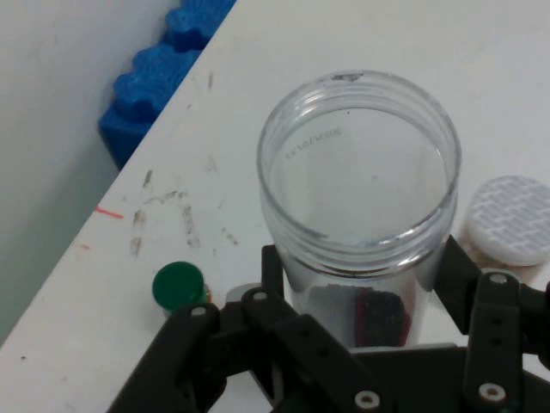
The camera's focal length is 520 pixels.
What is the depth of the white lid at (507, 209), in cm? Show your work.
Physical span ≈ 6.4 cm
Endpoints: (507, 176), (507, 264)
Apparent span = 264 - 176 = 88 px
Distance = focal length × physical span / apparent span = 520 × 6.4 / 88 = 37.8 cm
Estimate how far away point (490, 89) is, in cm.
57.8
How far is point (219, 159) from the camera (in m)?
0.552
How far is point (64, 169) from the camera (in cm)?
68.3
